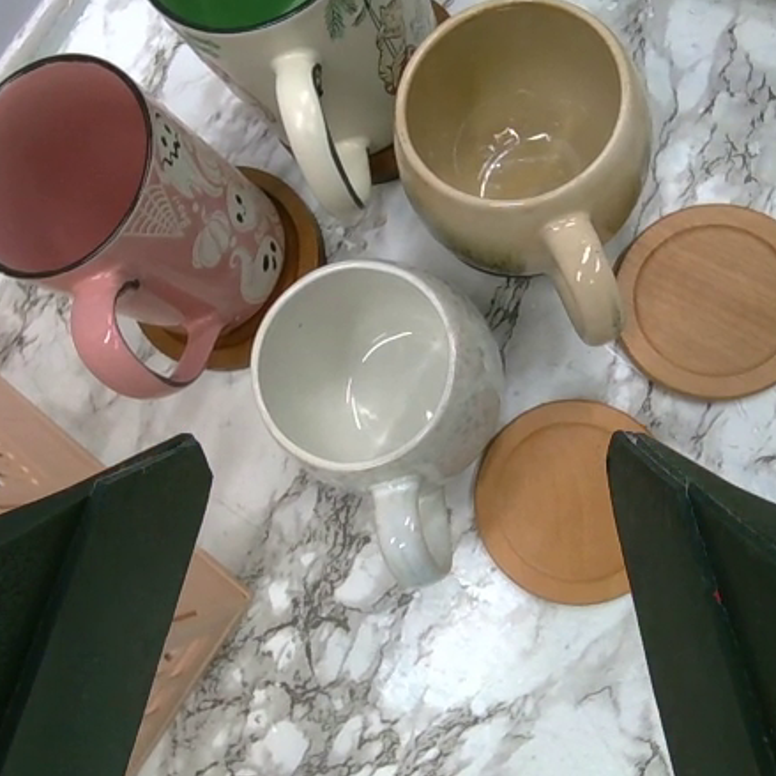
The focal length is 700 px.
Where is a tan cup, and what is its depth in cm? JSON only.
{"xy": [522, 122], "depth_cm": 32.4}
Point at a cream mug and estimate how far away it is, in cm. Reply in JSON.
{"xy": [375, 363], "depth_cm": 32.7}
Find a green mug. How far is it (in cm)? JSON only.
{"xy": [310, 18], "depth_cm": 24.9}
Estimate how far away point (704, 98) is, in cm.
33.0
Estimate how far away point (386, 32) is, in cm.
28.1
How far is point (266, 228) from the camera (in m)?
0.33
